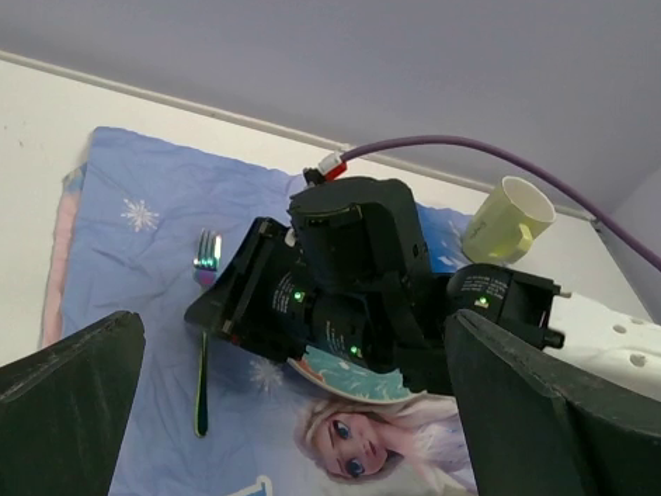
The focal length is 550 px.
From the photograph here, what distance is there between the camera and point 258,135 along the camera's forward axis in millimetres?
738

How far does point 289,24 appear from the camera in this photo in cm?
68.0

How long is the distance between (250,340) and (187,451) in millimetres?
97

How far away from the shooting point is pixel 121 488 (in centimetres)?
37.0

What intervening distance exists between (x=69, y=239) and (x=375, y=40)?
1.487 ft

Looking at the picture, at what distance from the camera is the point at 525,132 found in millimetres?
874

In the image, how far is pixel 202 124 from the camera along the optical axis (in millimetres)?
700

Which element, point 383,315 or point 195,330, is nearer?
point 383,315

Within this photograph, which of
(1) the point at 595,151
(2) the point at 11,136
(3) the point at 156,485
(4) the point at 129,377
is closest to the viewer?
(4) the point at 129,377

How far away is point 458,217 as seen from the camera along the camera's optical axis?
2.629ft

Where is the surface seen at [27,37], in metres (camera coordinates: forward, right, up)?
(0.639, -0.359, 0.249)

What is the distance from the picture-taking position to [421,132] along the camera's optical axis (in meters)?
0.842

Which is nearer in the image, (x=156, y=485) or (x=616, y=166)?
(x=156, y=485)

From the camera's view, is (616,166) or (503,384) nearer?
(503,384)

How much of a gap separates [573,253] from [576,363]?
0.666 metres

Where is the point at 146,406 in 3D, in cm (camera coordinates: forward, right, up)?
(41.6, -14.2, -12.2)

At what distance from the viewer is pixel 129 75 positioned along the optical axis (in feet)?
2.283

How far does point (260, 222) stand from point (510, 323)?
0.202 m

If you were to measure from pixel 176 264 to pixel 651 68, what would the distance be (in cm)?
73.9

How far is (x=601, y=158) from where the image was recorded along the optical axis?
94.0 centimetres

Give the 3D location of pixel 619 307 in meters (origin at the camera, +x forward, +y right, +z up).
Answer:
(0.850, 0.444, -0.091)

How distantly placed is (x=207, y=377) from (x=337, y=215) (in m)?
0.226

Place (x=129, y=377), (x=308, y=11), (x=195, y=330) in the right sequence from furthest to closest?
1. (x=308, y=11)
2. (x=195, y=330)
3. (x=129, y=377)
